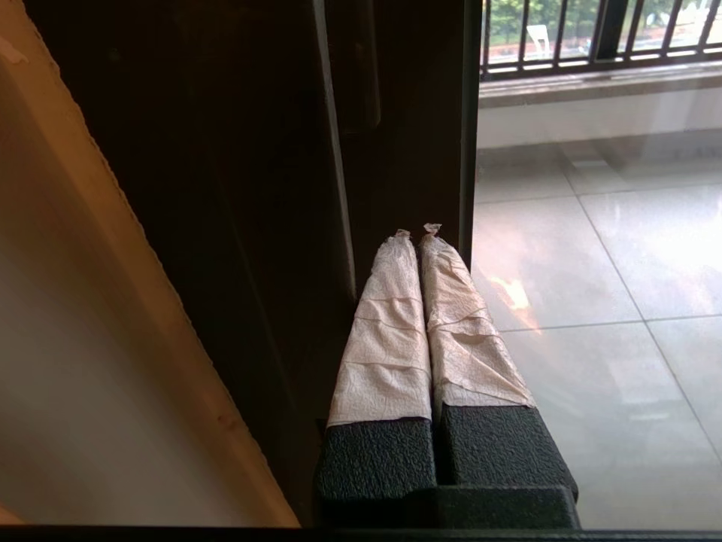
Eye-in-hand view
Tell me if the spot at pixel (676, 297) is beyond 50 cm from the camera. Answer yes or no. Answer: Yes
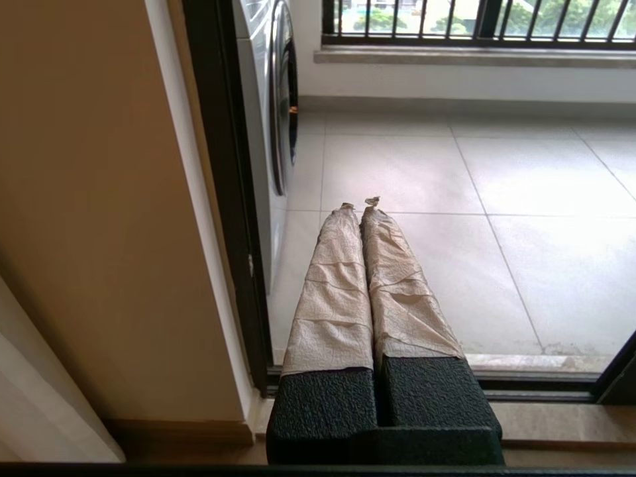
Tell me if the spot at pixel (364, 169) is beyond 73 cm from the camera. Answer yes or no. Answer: Yes
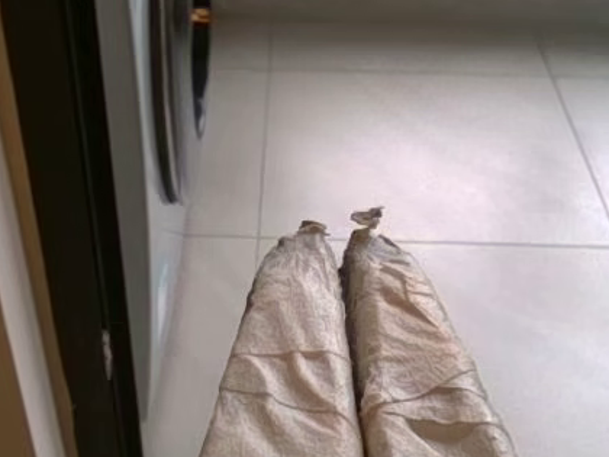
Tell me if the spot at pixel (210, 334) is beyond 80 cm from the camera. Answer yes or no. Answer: Yes
